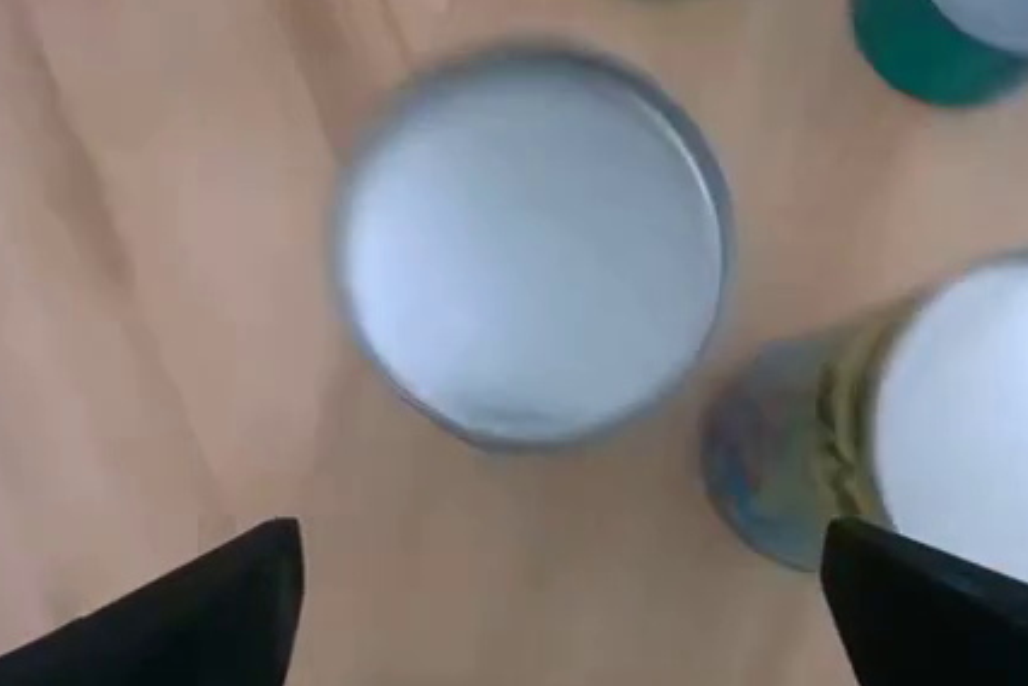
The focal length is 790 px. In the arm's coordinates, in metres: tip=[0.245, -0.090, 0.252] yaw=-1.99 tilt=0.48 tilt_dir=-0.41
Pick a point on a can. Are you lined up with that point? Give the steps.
Can: pixel (959, 32)
Going straight down, the gripper lands at: (543, 528)
Offset right in the picture ≈ 0.107 m
Offset up in the picture ≈ 0.130 m
Picture right, in the arm's axes = (cos(yaw), sin(yaw)) = (cos(-1.99), sin(-1.99)) = (-0.407, -0.913)
Picture up, in the arm's axes = (-sin(yaw), cos(yaw)) = (0.913, -0.407)
Move = offset right * picture right + offset up * picture up = 0.107 * (-0.407, -0.913) + 0.130 * (0.913, -0.407) = (0.075, -0.151) m
Target = tip + move = (0.245, -0.090) + (0.075, -0.151) = (0.320, -0.241) m
Length of the move = sqrt(0.075^2 + (-0.151)^2) = 0.169 m
Lined up (within 0.02 m)? 0.169 >= 0.02, so no
